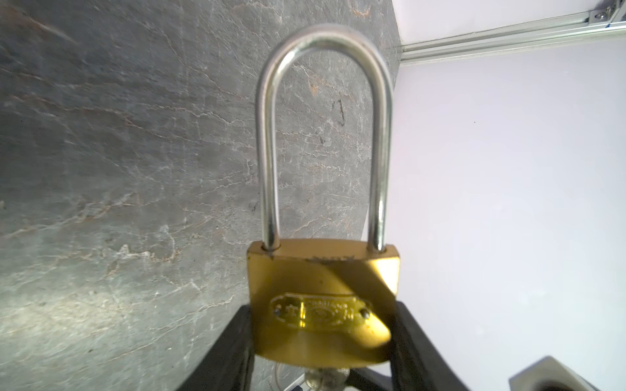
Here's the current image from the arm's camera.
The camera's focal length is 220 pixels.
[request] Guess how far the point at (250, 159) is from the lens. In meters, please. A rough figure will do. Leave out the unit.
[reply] 0.22
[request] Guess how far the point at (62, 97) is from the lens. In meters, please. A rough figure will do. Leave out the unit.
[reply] 0.11
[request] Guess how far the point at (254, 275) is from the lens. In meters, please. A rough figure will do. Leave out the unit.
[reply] 0.08
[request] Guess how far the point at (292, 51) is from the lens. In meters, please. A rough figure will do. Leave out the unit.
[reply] 0.07
